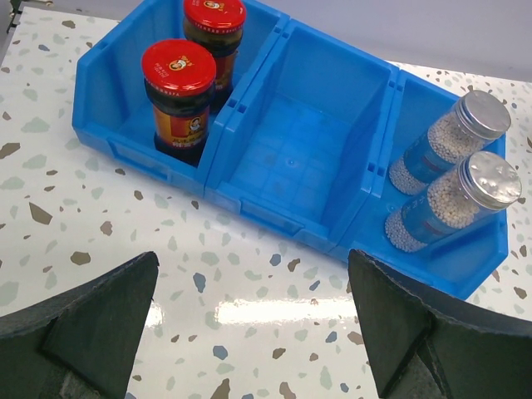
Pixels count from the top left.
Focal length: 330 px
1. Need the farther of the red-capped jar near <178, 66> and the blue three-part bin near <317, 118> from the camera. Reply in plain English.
Of the red-capped jar near <178, 66> and the blue three-part bin near <317, 118>, the more distant from the viewpoint is the blue three-part bin.
